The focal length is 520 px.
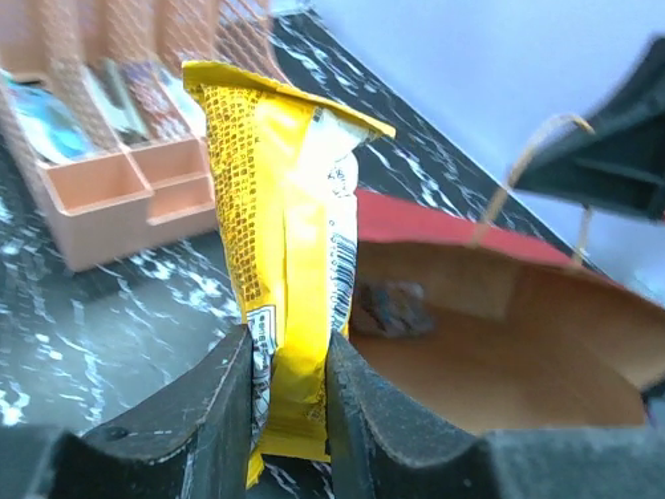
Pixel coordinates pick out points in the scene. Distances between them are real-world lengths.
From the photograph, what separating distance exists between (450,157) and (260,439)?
2.415ft

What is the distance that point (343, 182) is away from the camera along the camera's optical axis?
5.98 inches

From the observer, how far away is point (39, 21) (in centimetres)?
60.2

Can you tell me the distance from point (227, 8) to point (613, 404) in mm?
656

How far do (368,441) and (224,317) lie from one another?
475mm

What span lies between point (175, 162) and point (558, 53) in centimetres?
54.2

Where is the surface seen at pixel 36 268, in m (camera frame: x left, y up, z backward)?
(0.294, -0.019, -0.495)

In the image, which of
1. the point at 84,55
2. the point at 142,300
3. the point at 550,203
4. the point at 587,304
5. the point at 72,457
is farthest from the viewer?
the point at 550,203

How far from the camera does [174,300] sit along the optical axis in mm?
522

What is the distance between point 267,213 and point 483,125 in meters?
0.786

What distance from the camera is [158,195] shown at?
0.541 metres

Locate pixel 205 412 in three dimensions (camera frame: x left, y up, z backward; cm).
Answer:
(2.1, -2.7, -8.3)

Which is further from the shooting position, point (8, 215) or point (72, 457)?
point (8, 215)

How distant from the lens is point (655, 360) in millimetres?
373

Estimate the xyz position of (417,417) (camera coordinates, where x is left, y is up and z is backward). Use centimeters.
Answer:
(-1.4, -2.7, -8.3)

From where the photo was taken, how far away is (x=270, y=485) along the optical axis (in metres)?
0.439

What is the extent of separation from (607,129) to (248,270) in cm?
25.1

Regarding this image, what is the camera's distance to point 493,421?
18.11 inches

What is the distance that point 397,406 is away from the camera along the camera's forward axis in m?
0.088

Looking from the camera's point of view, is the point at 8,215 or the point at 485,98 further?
the point at 485,98

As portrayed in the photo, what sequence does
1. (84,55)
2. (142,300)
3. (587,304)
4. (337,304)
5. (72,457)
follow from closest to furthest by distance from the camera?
(72,457), (337,304), (587,304), (142,300), (84,55)

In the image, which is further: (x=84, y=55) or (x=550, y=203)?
(x=550, y=203)

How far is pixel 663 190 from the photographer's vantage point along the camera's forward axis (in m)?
0.306
